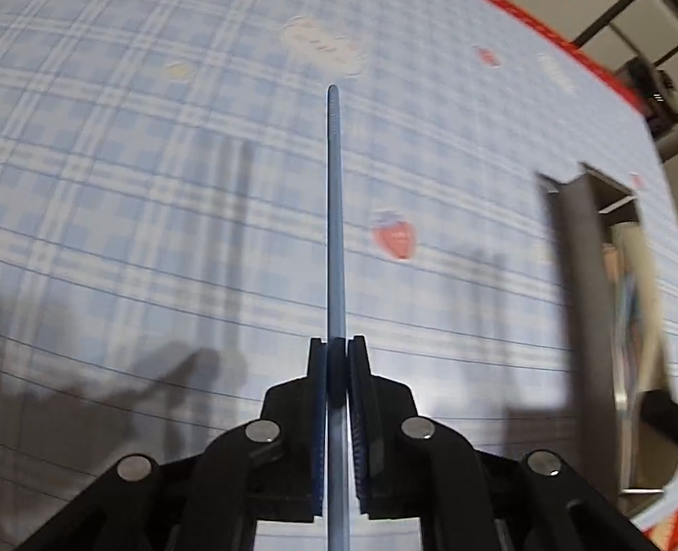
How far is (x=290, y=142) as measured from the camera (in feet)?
0.743

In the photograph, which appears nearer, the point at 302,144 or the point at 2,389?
the point at 2,389

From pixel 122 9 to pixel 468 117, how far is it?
0.902 ft

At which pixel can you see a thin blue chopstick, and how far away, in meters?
(334,199), 0.149 meters

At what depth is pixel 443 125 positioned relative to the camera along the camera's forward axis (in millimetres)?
282

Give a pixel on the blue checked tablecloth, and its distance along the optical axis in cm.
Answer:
(102, 126), 18.4 cm

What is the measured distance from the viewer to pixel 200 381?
0.172 metres

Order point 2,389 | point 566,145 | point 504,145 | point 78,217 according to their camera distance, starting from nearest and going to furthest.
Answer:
point 2,389 < point 78,217 < point 504,145 < point 566,145

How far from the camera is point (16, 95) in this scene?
0.166m

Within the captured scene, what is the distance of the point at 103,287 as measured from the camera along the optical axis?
16.6 cm

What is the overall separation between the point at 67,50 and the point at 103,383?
20.2cm

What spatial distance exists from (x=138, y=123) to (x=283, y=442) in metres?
0.190

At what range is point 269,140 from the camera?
0.726 ft

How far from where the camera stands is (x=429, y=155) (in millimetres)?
267

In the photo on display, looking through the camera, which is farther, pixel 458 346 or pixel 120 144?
pixel 458 346

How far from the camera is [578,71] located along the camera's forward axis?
0.444m

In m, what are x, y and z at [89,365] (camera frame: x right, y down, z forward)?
(-0.110, 0.041, 0.154)

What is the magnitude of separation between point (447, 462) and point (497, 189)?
256mm

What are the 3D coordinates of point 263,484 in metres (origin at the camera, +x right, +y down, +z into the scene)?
(-0.014, 0.040, 0.070)
